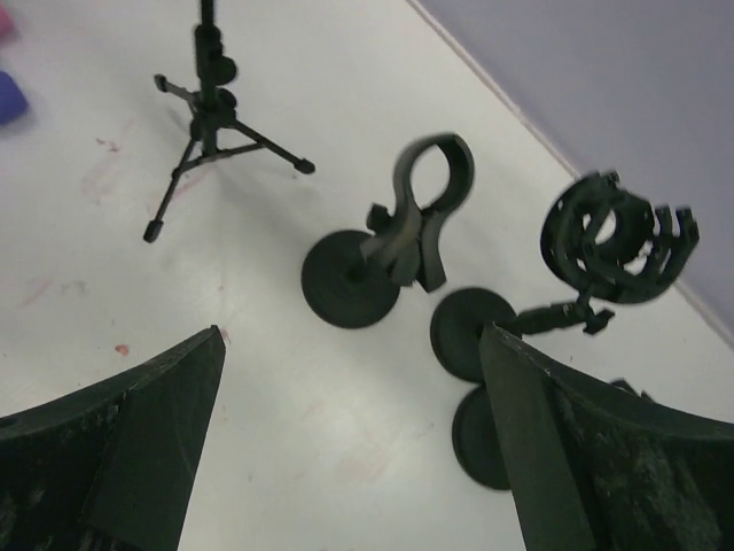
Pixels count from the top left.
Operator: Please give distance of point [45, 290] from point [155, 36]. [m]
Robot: approx 0.307 metres
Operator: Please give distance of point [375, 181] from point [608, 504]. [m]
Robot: approx 0.489 metres
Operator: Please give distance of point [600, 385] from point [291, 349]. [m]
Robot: approx 0.400 metres
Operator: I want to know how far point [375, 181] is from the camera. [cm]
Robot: I'd estimate 53.6 centimetres.
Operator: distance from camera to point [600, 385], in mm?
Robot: Point [600, 385] sits about 94 millimetres away.
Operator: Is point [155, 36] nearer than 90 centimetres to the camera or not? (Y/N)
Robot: Y
